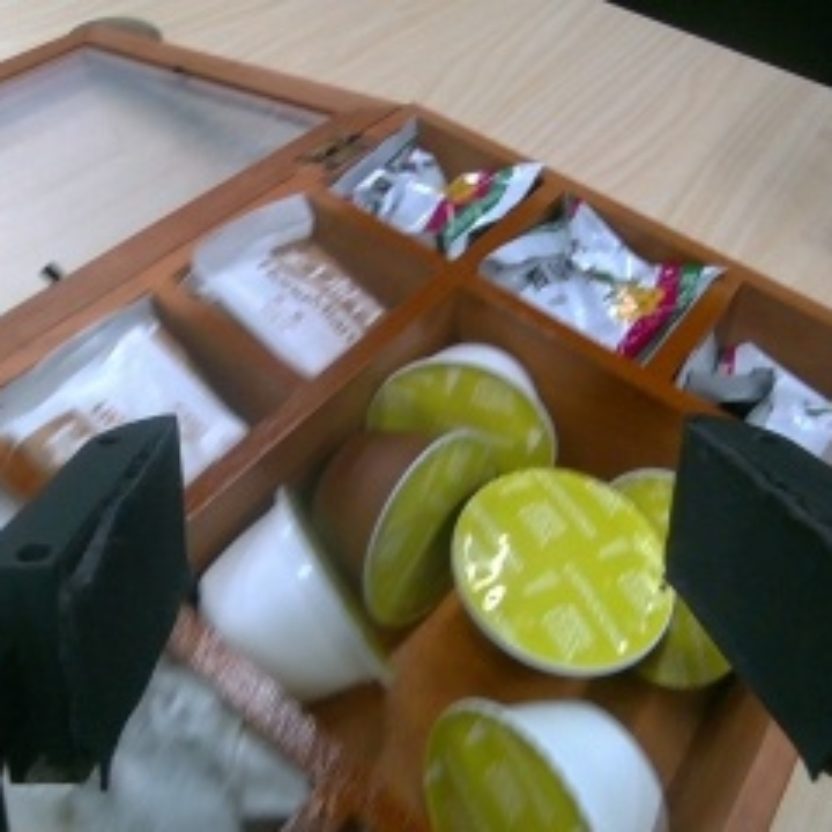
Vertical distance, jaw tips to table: 10.5cm
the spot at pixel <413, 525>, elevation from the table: 3.8cm
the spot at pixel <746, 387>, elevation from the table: 5.2cm
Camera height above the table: 19.8cm
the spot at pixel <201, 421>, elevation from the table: 3.6cm
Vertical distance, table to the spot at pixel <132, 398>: 4.0cm
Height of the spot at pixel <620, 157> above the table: 0.0cm
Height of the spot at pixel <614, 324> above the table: 4.0cm
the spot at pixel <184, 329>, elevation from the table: 4.6cm
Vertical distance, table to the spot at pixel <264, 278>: 4.5cm
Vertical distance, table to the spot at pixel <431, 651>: 0.0cm
